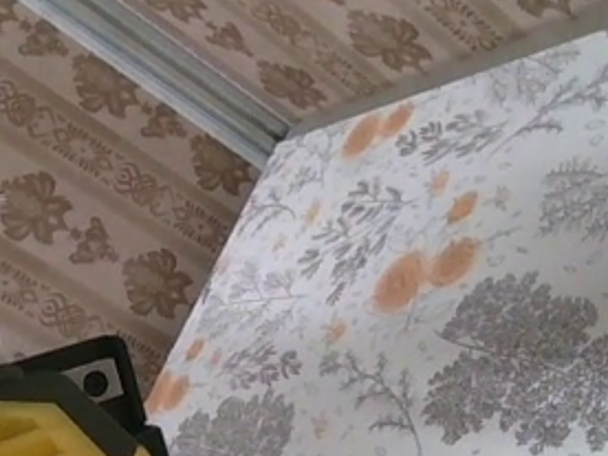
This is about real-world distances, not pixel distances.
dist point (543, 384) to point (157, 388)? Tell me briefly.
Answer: approx 0.403 m
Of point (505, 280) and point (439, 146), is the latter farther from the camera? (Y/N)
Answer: Y
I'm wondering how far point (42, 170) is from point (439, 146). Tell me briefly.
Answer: Just about 0.375 m.
